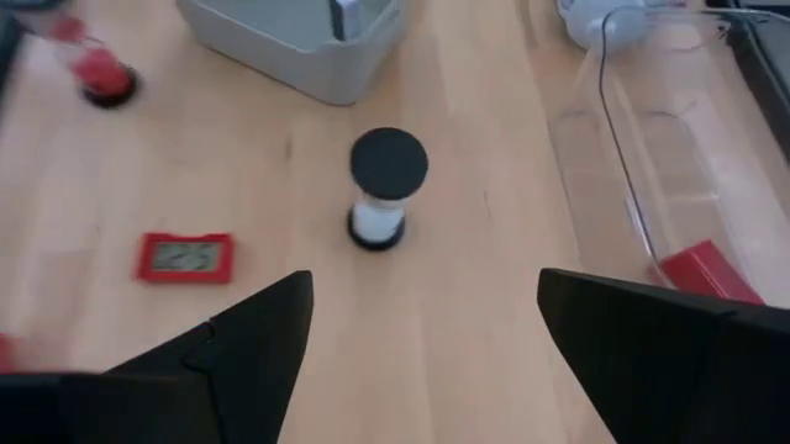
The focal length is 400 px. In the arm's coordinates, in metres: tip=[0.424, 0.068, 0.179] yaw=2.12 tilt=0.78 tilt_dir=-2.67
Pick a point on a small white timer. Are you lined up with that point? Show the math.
Small white timer: pixel (388, 152)
Where the gripper would land if lowered straight down: (387, 358)
Error right in the picture ≈ -0.007 m
Error up in the picture ≈ 0.104 m
Picture right, in the arm's axes = (cos(yaw), sin(yaw)) = (cos(2.12), sin(2.12)) = (-0.522, 0.853)
Picture up, in the arm's axes = (-sin(yaw), cos(yaw)) = (-0.853, -0.522)
Move = error right × picture right + error up × picture up = -0.007 × (-0.522, 0.853) + 0.104 × (-0.853, -0.522) = (-0.085, -0.060) m
Goal = tip + move = (0.424, 0.068) + (-0.085, -0.060) = (0.339, 0.008) m
Length of the move = √((-0.085)² + (-0.060)²) = 0.104 m
Lined up (within 0.02 m)? 0.104 ≥ 0.02, so no
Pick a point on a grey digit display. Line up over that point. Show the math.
Grey digit display: pixel (179, 257)
Where the gripper would land if lowered straight down: (387, 358)
Error right in the picture ≈ -0.150 m
Error up in the picture ≈ 0.065 m
Picture right, in the arm's axes = (cos(yaw), sin(yaw)) = (cos(2.12), sin(2.12)) = (-0.522, 0.853)
Picture up, in the arm's axes = (-sin(yaw), cos(yaw)) = (-0.853, -0.522)
Move = error right × picture right + error up × picture up = -0.150 × (-0.522, 0.853) + 0.065 × (-0.853, -0.522) = (0.023, -0.162) m
Goal = tip + move = (0.424, 0.068) + (0.023, -0.162) = (0.447, -0.094) m
Length of the move = √(0.023² + (-0.162)²) = 0.164 m
Lined up before moving (within 0.02 m)? 0.164 ≥ 0.02, so no
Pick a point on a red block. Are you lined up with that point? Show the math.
Red block: pixel (700, 273)
Where the gripper would land if lowered straight down: (387, 358)
Error right in the picture ≈ 0.221 m
Error up in the picture ≈ 0.056 m
Picture right, in the arm's axes = (cos(yaw), sin(yaw)) = (cos(2.12), sin(2.12)) = (-0.522, 0.853)
Picture up, in the arm's axes = (-sin(yaw), cos(yaw)) = (-0.853, -0.522)
Move = error right × picture right + error up × picture up = 0.221 × (-0.522, 0.853) + 0.056 × (-0.853, -0.522) = (-0.163, 0.159) m
Goal = tip + move = (0.424, 0.068) + (-0.163, 0.159) = (0.261, 0.227) m
Length of the move = √((-0.163)² + 0.159²) = 0.228 m
Lined up (within 0.02 m)? 0.228 ≥ 0.02, so no
